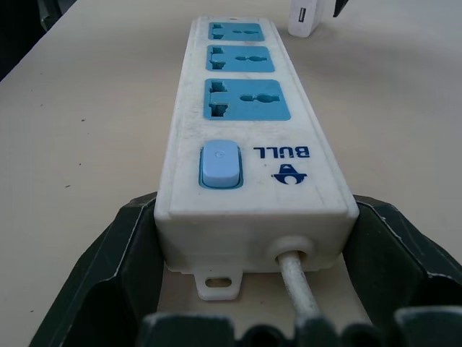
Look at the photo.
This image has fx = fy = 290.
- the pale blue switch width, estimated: 0.010 m.
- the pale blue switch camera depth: 0.081 m.
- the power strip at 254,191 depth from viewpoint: 0.076 m.
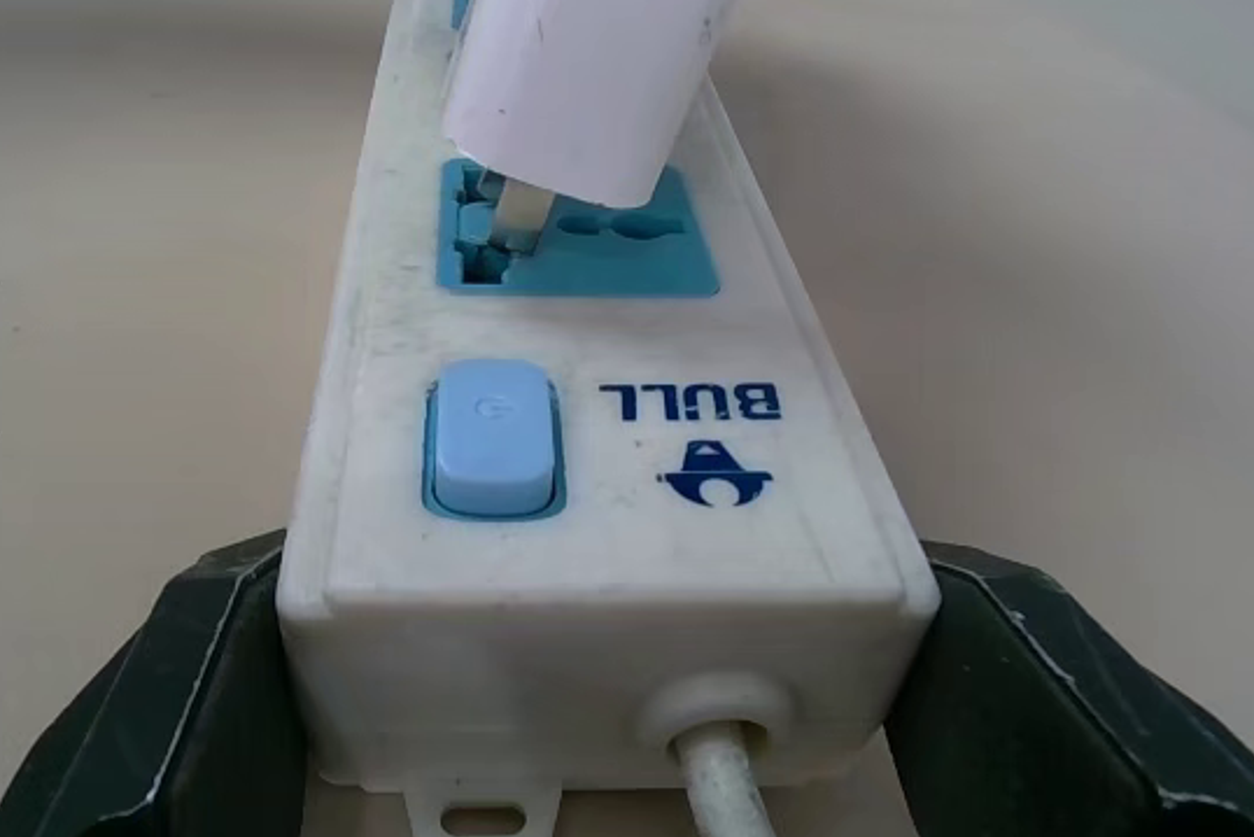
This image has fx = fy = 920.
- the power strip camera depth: 0.078 m.
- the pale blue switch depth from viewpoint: 0.081 m.
